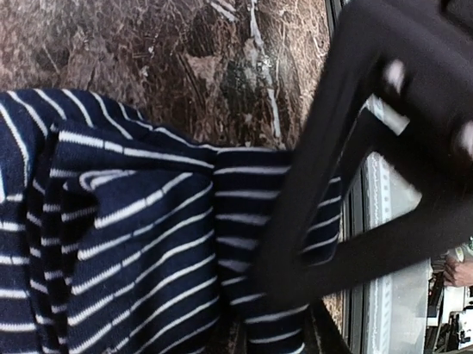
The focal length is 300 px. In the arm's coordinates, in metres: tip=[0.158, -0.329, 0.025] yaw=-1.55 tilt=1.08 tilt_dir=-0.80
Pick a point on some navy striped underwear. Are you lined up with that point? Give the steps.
Navy striped underwear: pixel (133, 222)
Going straight down, the gripper lands at: (237, 297)
Offset right in the picture ~ -0.051 m
Offset up in the picture ~ 0.029 m
Picture right, in the arm's axes = (cos(yaw), sin(yaw)) = (cos(-1.55), sin(-1.55)) = (0.021, -1.000)
Picture up, in the arm's axes = (-sin(yaw), cos(yaw)) = (1.000, 0.021)
Move = offset right * picture right + offset up * picture up = -0.051 * (0.021, -1.000) + 0.029 * (1.000, 0.021) = (0.028, 0.052) m
Target = tip + move = (0.158, -0.329) + (0.028, 0.052) = (0.186, -0.277) m
Length of the move = sqrt(0.028**2 + 0.052**2) = 0.059 m
Lined up (within 0.02 m)? 0.059 >= 0.02, so no
